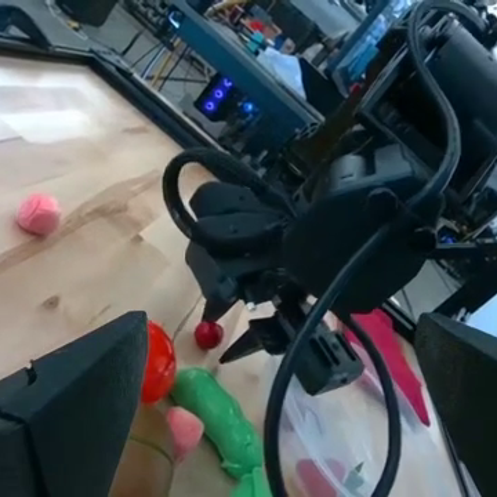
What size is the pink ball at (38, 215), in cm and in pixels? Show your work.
Physical size ≈ 3.5 cm
Endpoints: (32, 235), (45, 194)
Apparent size = √((45 − 32)² + (235 − 194)²) = 43 px
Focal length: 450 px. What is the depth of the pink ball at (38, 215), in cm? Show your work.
Depth = focal length × physical size ÷ apparent size = 450 × 3.5 ÷ 43 = 36.6 cm
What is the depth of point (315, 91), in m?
1.34
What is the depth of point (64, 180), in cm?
46.4
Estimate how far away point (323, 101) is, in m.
1.33
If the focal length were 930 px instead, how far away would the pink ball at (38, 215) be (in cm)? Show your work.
Depth = focal length × physical size ÷ apparent size = 930 × 3.5 ÷ 43 = 75.7 cm
